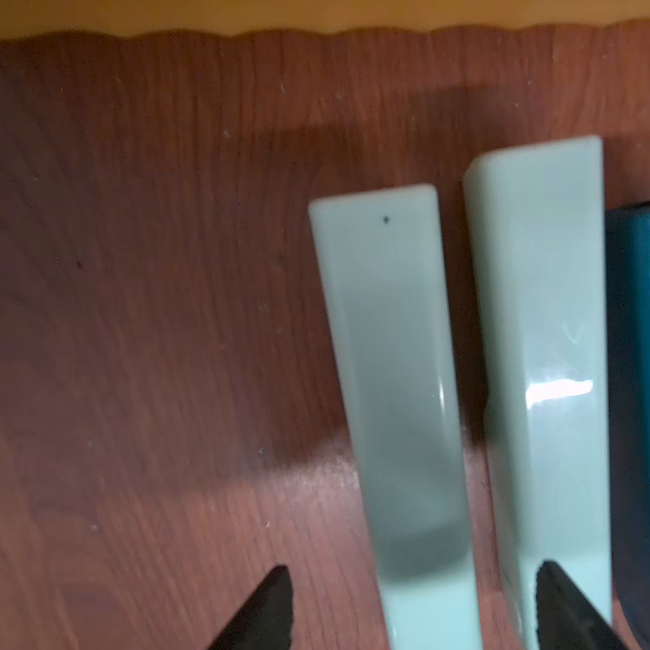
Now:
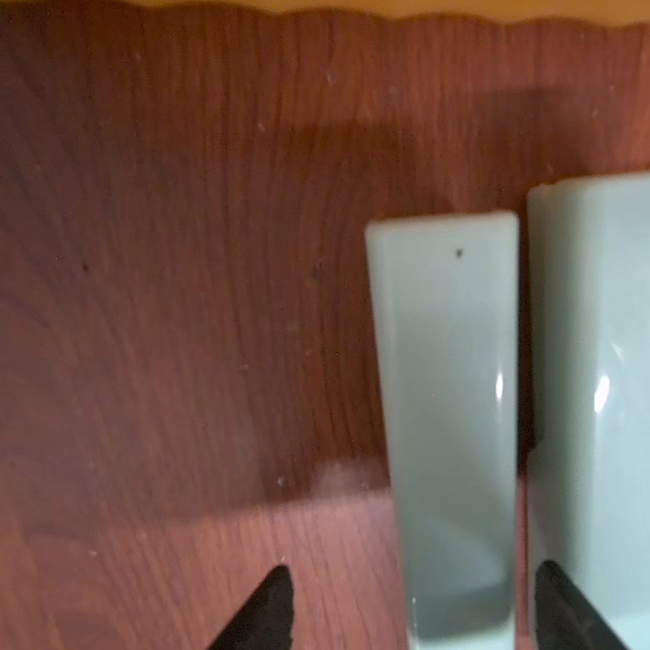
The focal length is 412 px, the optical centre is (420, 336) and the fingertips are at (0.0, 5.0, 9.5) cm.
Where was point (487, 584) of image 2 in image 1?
[443, 525]
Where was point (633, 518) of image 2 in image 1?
[568, 458]
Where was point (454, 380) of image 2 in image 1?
[394, 336]
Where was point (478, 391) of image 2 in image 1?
[416, 345]
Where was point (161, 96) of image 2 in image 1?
[139, 113]
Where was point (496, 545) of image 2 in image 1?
[446, 489]
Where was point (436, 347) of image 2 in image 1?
[376, 305]
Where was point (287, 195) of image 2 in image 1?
[252, 192]
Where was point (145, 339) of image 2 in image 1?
[134, 326]
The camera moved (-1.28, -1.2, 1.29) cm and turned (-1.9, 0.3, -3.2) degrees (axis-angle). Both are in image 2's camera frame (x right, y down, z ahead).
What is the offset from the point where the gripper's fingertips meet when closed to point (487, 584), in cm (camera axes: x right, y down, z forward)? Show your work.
Match in image 1: (443, 525)
Lens distortion: small
Corrected for the turn = (443, 525) rotated by (1.9, -0.3, 3.2) degrees = (430, 510)
Shift in y = 510 - 584 = -74 px
Pixels from centre = 510 - 336 = 174 px
Depth = (focal length * move down - pixels from centre * move ahead) / shift = (412 * (-1.2) - 174 * 1.29) / (-74) = (-494.4 - 224.46) / (-74) = -718.86 / (-74) = 9.7 cm
Right of the camera: about 1.6 cm
Down from the camera: about 5.5 cm
From the fingertips = (right, down, depth) - fingertips = (1.6, 5.5, 9.7) - (0.0, 5.0, 9.5) = (1.6, 0.5, 0.2) cm
If I closed now, would that point be between the fingertips? yes
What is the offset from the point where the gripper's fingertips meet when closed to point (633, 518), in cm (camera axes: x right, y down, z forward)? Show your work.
Match in image 1: (568, 458)
Lens distortion: small
Corrected for the turn = (568, 458) rotated by (1.9, -0.3, 3.2) degrees = (558, 451)
Shift in x = 558 - 633 = -75 px
Pixels from centre = 558 - 420 = 138 px
Depth = (focal length * move right - pixels from centre * move ahead) / shift = (412 * (-1.28) - 138 * 1.29) / (-75) = (-527.36 - 178.02) / (-75) = -705.38 / (-75) = 9.4 cm
Right of the camera: about 4.9 cm
Down from the camera: about 3.9 cm
From the fingertips = (right, down, depth) - fingertips = (4.9, 3.9, 9.4) - (0.0, 5.0, 9.5) = (4.9, -1.1, -0.1) cm
If I closed now, would that point be between the fingertips? maybe
